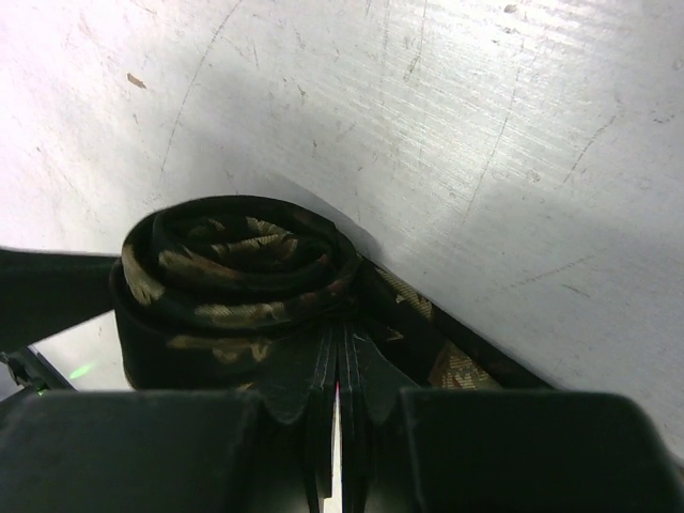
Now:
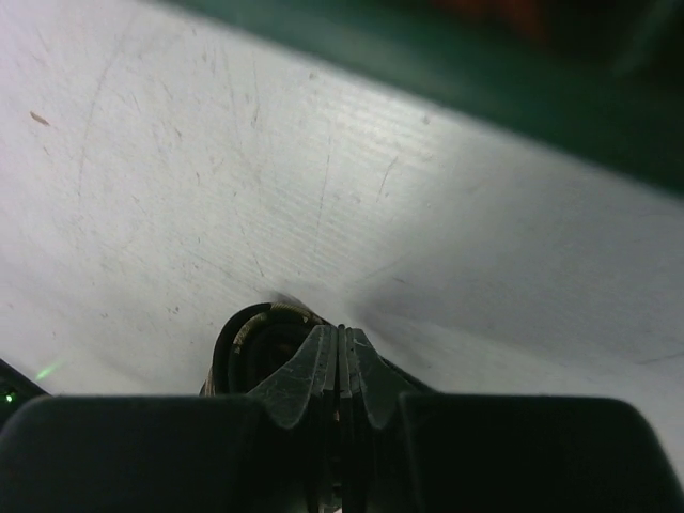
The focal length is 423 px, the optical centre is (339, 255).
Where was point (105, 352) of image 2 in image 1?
hidden
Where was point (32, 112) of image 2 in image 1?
[129, 74]
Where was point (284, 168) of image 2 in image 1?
[437, 135]
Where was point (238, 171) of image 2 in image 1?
[371, 139]
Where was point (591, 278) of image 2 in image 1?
out of view
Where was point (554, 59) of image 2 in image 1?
out of view
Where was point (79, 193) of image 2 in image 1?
[162, 168]
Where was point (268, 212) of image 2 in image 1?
[401, 192]
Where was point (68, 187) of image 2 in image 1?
[152, 161]
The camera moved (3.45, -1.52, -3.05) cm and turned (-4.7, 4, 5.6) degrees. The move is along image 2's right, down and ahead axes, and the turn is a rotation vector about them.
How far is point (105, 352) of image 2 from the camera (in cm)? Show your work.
In image 1: hidden, so can't triangulate
Depth ≈ 31.5 cm
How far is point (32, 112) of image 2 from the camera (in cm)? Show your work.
In image 1: (129, 74)
Lens distortion: small
Corrected for the turn = (129, 74) rotated by (4.7, -4, -5.6) degrees = (62, 48)
Shift in y = 48 − 112 = -64 px
Pixels from centre = 48 − 255 = -207 px
Depth = (focal length × move down − pixels from centre × move ahead) / shift = (423 × (-1.52) − (-207) × (-3.05)) / (-64) = (-642.96 − 631.35) / (-64) = -1274.31 / (-64) = 19.9 cm
